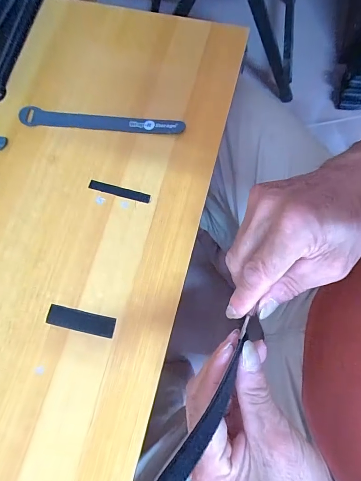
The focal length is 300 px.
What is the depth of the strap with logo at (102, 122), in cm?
36.1
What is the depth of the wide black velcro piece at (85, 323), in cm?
30.3
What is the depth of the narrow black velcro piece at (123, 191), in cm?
34.1
